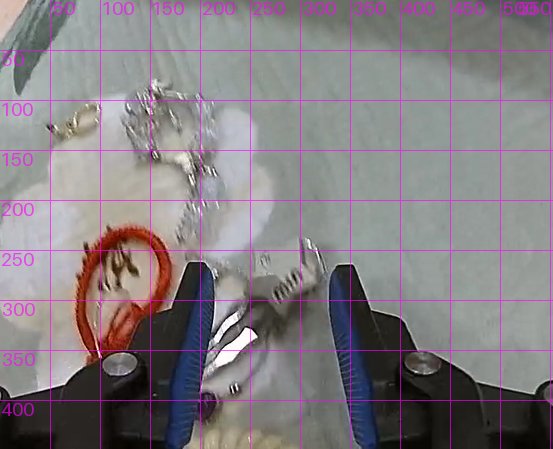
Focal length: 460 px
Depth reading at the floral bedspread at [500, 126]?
140 millimetres

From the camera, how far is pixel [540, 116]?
137 millimetres

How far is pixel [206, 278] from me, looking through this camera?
114 millimetres

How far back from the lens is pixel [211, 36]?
192 millimetres

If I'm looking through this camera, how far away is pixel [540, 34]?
146 millimetres

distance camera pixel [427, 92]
152 millimetres

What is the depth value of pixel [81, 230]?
174 millimetres

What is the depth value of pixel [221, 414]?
135 millimetres

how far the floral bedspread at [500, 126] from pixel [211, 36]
128 millimetres

